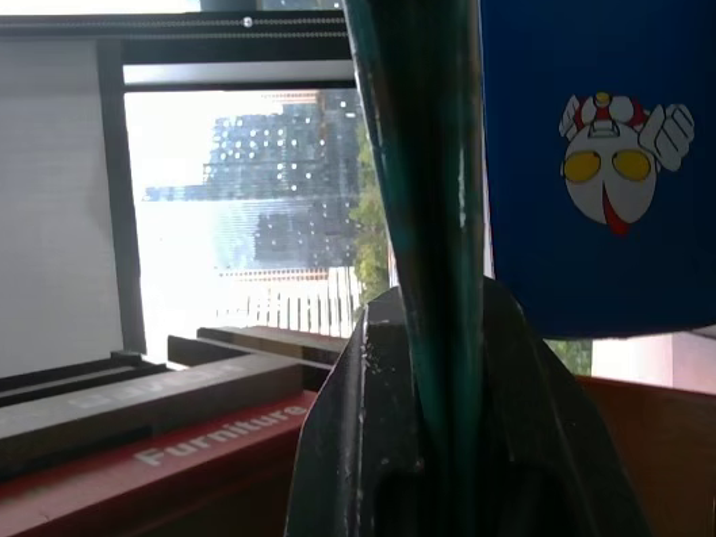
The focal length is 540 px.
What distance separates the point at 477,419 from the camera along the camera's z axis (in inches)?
2.45

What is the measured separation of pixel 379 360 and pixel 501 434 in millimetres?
17

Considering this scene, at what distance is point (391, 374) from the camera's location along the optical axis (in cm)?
6.5

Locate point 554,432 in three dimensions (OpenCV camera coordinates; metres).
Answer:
(0.021, 0.018, 0.057)

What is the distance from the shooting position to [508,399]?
0.060 metres

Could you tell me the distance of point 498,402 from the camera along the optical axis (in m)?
0.060

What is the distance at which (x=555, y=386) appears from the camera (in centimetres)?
6.4

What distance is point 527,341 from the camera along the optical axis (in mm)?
68

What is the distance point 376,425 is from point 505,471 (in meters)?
0.015

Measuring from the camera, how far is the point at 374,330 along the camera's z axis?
0.071 m

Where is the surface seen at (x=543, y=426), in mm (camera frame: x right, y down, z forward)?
(20, 17, 58)

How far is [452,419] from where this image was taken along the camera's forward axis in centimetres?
6.2

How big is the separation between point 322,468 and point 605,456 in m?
0.031

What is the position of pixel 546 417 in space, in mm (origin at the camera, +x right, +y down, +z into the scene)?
(21, 17, 59)

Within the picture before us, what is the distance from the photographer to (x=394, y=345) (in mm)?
69
